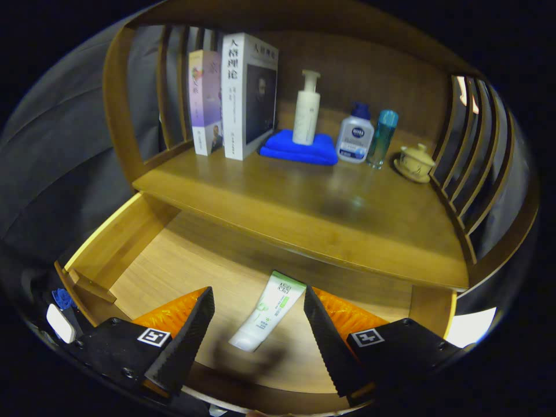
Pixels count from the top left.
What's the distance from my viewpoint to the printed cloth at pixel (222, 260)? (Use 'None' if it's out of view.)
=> None
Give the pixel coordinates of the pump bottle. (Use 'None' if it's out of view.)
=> (307, 110)
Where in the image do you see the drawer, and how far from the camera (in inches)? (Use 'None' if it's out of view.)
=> (190, 260), 11.1 inches
